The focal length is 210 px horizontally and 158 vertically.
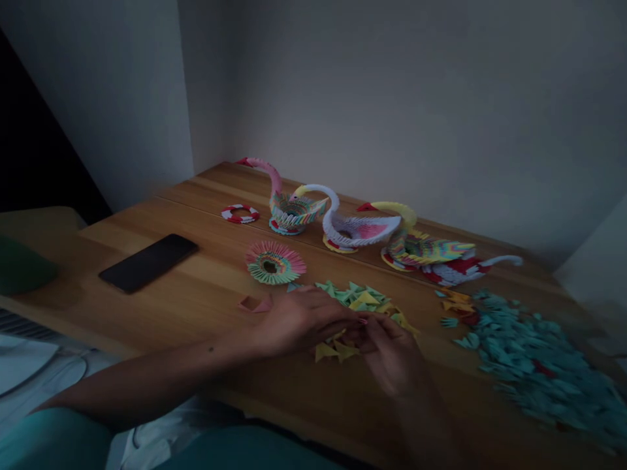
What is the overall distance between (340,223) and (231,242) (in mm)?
293

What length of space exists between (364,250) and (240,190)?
47.7cm

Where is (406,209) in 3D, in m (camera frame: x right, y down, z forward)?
(0.181, -0.069, 0.454)

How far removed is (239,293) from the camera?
1.201 feet

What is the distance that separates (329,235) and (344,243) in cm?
4.0

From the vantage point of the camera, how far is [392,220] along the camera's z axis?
493mm

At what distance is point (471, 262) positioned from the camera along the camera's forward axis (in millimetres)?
527

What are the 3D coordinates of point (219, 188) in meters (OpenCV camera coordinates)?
(-0.319, -0.209, 0.649)

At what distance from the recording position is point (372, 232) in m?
0.539

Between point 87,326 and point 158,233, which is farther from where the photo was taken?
point 158,233

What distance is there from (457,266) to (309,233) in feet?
1.138

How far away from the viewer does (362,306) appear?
15.45 inches

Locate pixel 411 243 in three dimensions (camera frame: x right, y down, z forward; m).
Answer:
(0.247, 0.028, 0.594)

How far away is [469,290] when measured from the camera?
22.93 inches

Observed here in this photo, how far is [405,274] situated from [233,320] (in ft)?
1.448

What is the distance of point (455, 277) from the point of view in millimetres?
555

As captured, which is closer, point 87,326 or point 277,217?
point 87,326

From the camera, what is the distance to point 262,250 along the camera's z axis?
408 millimetres

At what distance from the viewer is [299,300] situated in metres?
0.242

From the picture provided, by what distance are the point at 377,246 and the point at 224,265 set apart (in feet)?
1.360
